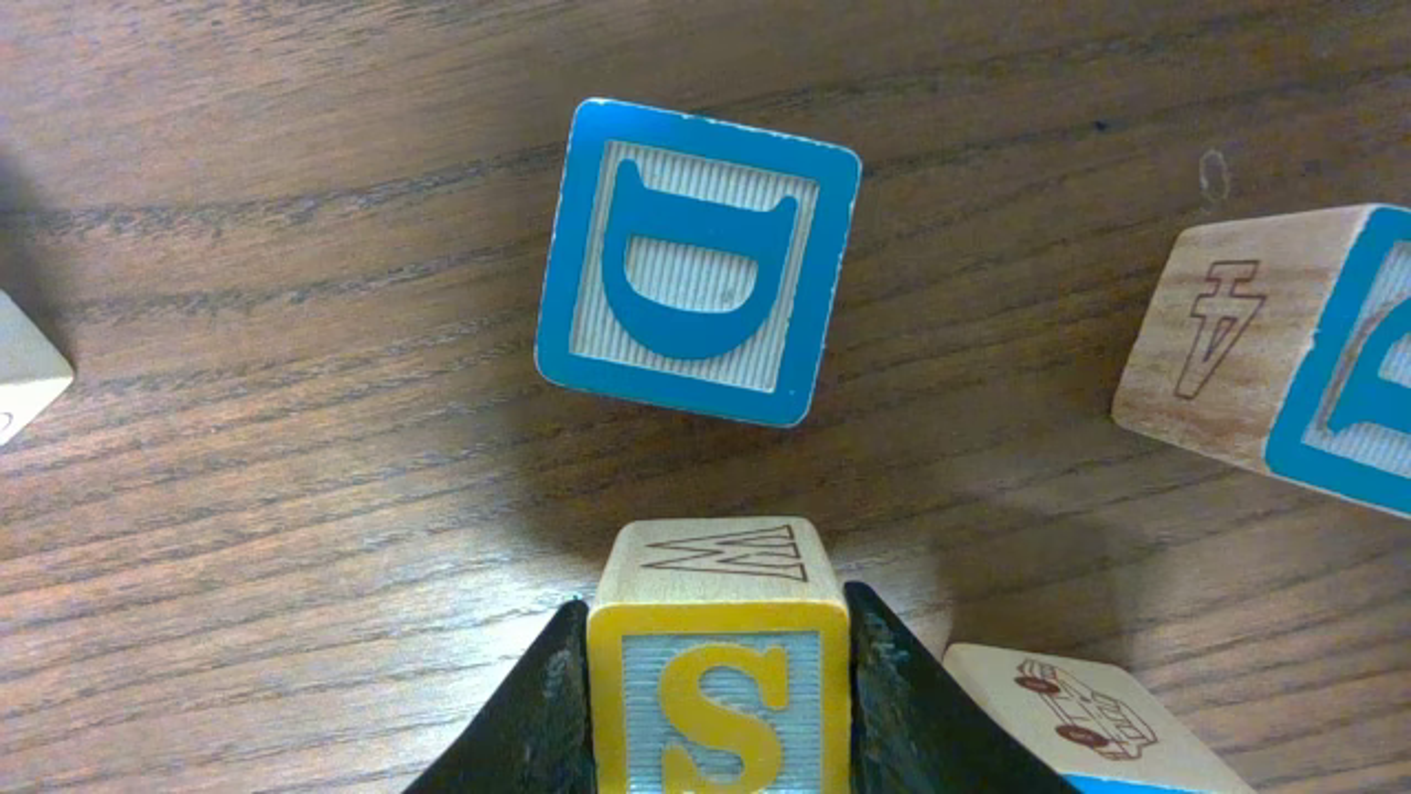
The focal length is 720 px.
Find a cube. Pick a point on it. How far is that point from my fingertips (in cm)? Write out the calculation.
Where the fingertips would meet: at (696, 656), depth ≈ 9.5 cm
Cube: at (702, 219), depth ≈ 7.4 cm
Forward = object depth − fingertip depth = 7.4 − 9.5 = -2.1 cm
Right of the fingertips ≈ 0.1 cm
Down from the fingertips ≈ -5.3 cm
Distance = √(forward² + right² + down²) = √((-2.1)² + 0.1² + (-5.3)²) = 5.7 cm
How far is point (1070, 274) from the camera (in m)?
0.105
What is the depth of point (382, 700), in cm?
11.5
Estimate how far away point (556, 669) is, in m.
0.075
